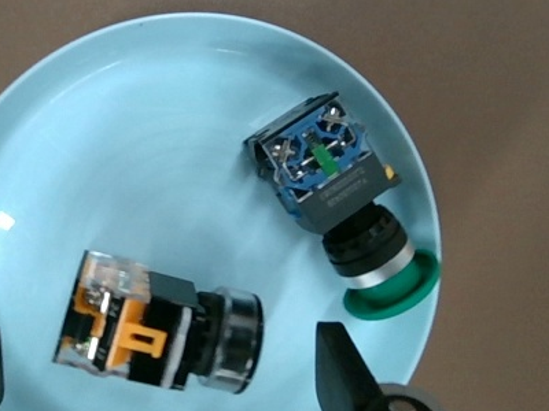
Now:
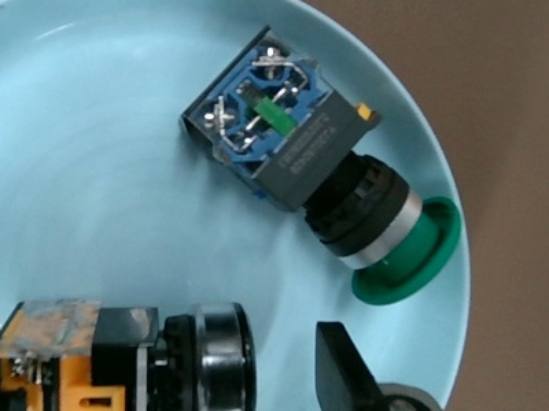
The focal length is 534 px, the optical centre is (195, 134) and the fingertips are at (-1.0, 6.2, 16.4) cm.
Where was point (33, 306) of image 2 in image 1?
[96, 255]
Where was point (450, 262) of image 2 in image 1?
[424, 300]
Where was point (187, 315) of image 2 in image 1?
[216, 294]
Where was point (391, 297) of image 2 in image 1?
[374, 316]
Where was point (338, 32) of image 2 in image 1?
[382, 105]
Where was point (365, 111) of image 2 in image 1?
[390, 172]
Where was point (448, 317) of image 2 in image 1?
[412, 337]
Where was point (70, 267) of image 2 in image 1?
[128, 234]
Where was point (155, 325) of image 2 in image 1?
[194, 294]
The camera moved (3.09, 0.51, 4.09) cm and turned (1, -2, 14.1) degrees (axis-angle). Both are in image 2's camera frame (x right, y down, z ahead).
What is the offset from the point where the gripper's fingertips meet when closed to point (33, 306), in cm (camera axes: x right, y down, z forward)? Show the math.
Match in image 1: (96, 255)
Lens distortion: small
Without the rotation = (96, 255) rotated by (-1, 2, -14.1) degrees = (148, 282)
Parallax in x = 148 - 33 = 115 px
Pixels from centre = 148 - 195 = -47 px
Depth = (focal length · move right - pixels from centre · move ahead) / parallax = (534 · 3.09 - (-47) · 4.09) / 115 = (1650.06 - (-192.23)) / 115 = 1842.29 / 115 = 16.0 cm
Right of the camera = (x - centre x) · depth / focal length = (33 - 195) · 16.0 / 534 = -4.9 cm
Down from the camera = (y - centre y) · depth / focal length = (306 - 134) · 16.0 / 534 = 5.2 cm
From the fingertips = (right, down, depth) - fingertips = (-4.9, 5.2, 16.0) - (-1.0, 6.2, 16.4) = (-3.9, -1.0, -0.4) cm
Between the fingers? maybe
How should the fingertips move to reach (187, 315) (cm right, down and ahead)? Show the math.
Match in image 1: (216, 294)
Lens distortion: small
Without the rotation = (216, 294) rotated by (-1, 2, -14.1) degrees = (275, 292)
Parallax in x = 275 - 187 = 88 px
Pixels from centre = 275 - 195 = 80 px
Depth = (focal length · move right - pixels from centre · move ahead) / parallax = (534 · 3.09 - 80 · 4.09) / 88 = (1650.06 - 327.2) / 88 = 1322.86 / 88 = 15.0 cm
Right of the camera = (x - centre x) · depth / focal length = (187 - 195) · 15.0 / 534 = -0.2 cm
Down from the camera = (y - centre y) · depth / focal length = (315 - 134) · 15.0 / 534 = 5.1 cm
From the fingertips = (right, down, depth) - fingertips = (-0.2, 5.1, 15.0) - (-1.0, 6.2, 16.4) = (0.8, -1.1, -1.4) cm
Between the fingers? maybe
